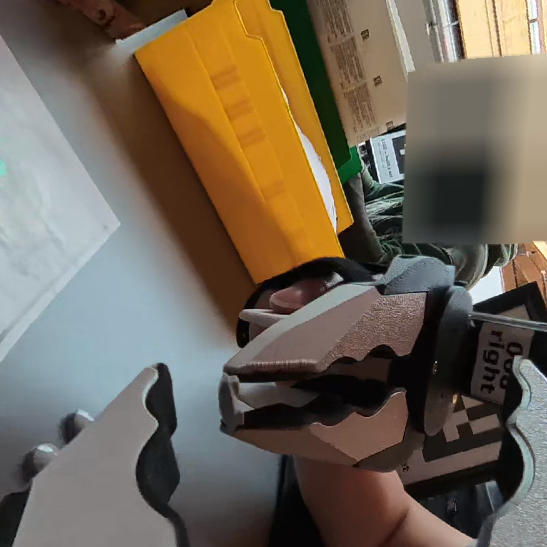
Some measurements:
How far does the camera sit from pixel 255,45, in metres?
0.452

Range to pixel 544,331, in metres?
0.218

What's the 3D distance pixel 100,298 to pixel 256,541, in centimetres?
20.6

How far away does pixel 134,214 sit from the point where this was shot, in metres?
0.375

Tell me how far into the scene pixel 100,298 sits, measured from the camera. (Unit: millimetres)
299

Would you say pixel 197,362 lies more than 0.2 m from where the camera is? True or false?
true

